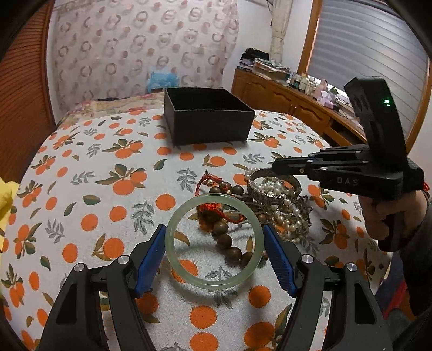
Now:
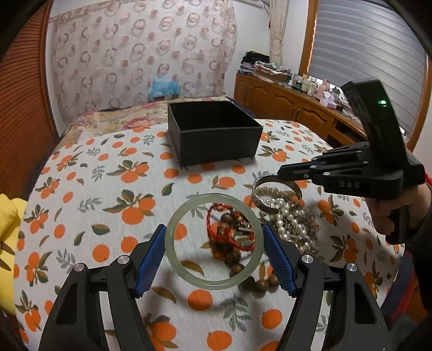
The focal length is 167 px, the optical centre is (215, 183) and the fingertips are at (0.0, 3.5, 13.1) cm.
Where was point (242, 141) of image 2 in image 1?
[234, 125]
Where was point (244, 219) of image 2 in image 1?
[233, 193]
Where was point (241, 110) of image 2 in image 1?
[235, 97]
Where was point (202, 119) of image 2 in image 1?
[197, 105]
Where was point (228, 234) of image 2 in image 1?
[216, 207]
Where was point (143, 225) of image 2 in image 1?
[133, 196]
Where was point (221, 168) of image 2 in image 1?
[213, 148]
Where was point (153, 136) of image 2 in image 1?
[149, 119]
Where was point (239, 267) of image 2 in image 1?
[226, 238]
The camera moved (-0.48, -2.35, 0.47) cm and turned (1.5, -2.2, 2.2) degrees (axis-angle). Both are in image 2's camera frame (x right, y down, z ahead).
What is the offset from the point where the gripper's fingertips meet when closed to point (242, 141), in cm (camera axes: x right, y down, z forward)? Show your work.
Same point in image 1: (234, 125)
Lens distortion: too large to triangulate
Depth ≈ 24.2 cm
Right of the camera ≈ 4.0 cm
Down from the camera ≈ -6.3 cm
From the fingertips = (right, down, depth) − fingertips = (4.0, -6.3, 24.2) − (0.0, 3.5, 13.1) = (4.0, -9.8, 11.1) cm
Between the fingers? no
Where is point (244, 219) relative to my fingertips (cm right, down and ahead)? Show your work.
Same point in image 1: (233, 193)
Lens distortion: small
With the camera's turn undone = (233, 193) rotated by (-1.5, 2.2, -2.2) degrees = (240, 197)
Disparity in y = 197 − 219 = -22 px
Pixels from centre = 197 − 183 = 14 px
Depth = (focal length × move down − pixels from centre × move ahead) / disparity = (167 × (-2.35) − 14 × 0.47) / (-22) = (-392.45 − 6.58) / (-22) = -399.03 / (-22) = 18.1 cm
Right of the camera = (x − centre x) × depth / focal length = (244 − 215) × 18.1 / 167 = 3.1 cm
Down from the camera = (y − centre y) × depth / focal length = (219 − 183) × 18.1 / 167 = 3.9 cm
From the fingertips = (right, down, depth) − fingertips = (3.1, 3.9, 18.1) − (0.0, 3.5, 13.1) = (3.1, 0.4, 5.0) cm
Between the fingers? no
